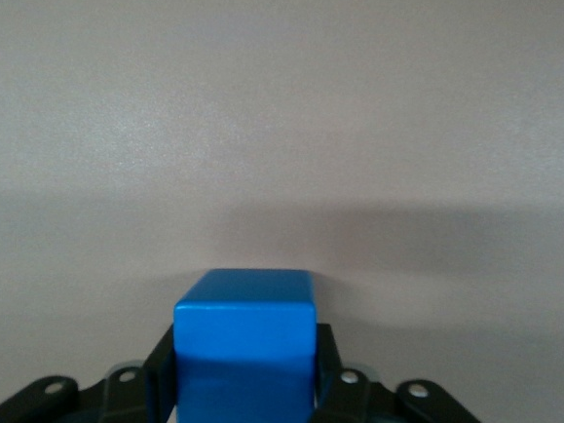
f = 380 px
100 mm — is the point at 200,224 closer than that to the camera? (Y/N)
N
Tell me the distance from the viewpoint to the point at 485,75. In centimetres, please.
Somewhere near 16.3 cm.
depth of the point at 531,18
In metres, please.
I'd say 0.160 m.
